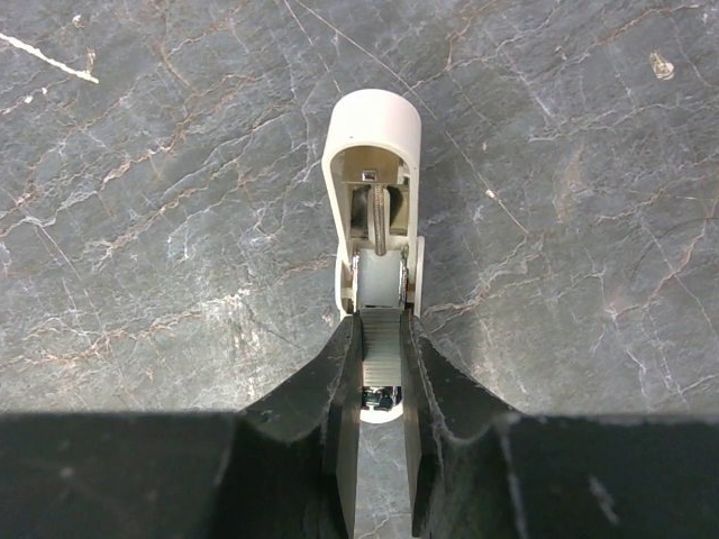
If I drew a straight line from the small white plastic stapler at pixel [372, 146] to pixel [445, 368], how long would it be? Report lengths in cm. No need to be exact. Straight line: 5 cm.
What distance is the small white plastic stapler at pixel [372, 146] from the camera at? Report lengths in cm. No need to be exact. It's 12 cm away.
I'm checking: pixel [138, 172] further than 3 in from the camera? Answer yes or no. Yes.
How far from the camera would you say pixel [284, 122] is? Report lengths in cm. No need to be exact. Estimated at 18 cm.
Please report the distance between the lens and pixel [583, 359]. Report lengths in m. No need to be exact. That's 0.17 m.
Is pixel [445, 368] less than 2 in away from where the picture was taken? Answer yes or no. No.
